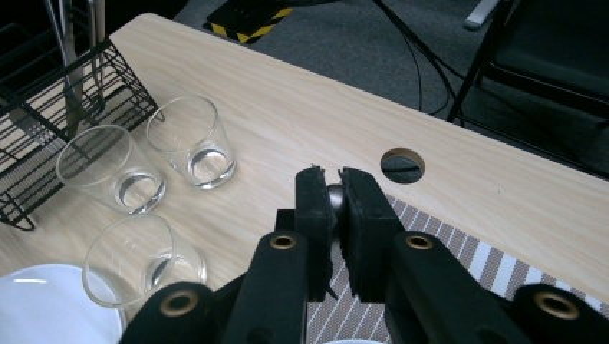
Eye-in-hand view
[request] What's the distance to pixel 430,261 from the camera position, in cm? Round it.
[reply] ~6 cm
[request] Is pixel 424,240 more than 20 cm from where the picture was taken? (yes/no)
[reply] No
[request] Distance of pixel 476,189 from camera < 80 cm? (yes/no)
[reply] Yes
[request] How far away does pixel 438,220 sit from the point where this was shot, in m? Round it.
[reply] ~0.32 m
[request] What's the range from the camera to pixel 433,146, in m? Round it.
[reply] ~0.37 m
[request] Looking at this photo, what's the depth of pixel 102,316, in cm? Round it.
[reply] ~29 cm
